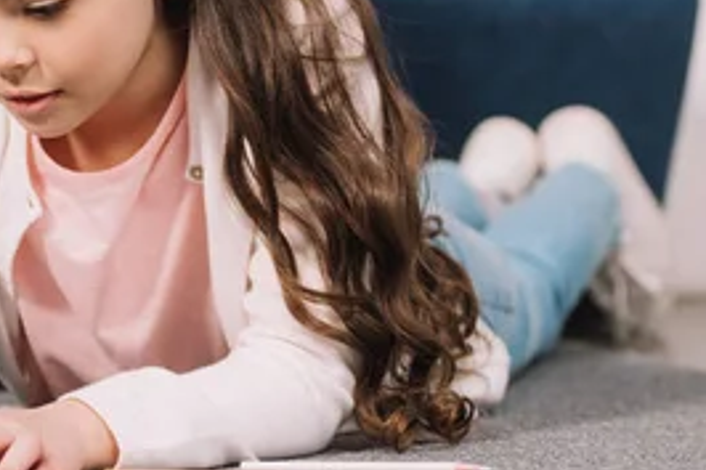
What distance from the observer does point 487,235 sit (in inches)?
79.9

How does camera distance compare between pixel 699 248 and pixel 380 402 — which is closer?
pixel 380 402

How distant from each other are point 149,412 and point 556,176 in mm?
1004

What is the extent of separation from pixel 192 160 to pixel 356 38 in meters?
0.14

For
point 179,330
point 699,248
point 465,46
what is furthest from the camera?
point 699,248

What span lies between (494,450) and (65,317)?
0.30 m

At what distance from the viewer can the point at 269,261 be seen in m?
1.40

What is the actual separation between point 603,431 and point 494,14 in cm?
104

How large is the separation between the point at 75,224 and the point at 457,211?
63 centimetres

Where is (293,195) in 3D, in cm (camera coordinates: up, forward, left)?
(3, 139, 4)

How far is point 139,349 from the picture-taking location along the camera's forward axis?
1471 millimetres

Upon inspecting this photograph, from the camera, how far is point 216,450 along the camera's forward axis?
1288mm

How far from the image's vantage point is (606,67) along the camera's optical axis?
8.07 ft

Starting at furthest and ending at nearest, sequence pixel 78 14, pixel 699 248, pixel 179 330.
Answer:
pixel 699 248, pixel 179 330, pixel 78 14

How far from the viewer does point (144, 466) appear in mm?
1259

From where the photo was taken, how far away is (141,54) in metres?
1.38

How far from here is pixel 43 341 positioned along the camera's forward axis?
4.84 feet

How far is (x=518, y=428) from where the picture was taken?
1.51 m

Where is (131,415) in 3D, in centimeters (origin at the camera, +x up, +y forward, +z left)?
(-10, 125, 13)

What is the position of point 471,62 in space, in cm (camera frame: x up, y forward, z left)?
(19, 245, -13)

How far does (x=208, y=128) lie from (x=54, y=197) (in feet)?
0.39

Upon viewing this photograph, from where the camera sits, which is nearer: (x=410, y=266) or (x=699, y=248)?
(x=410, y=266)

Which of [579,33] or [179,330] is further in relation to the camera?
[579,33]
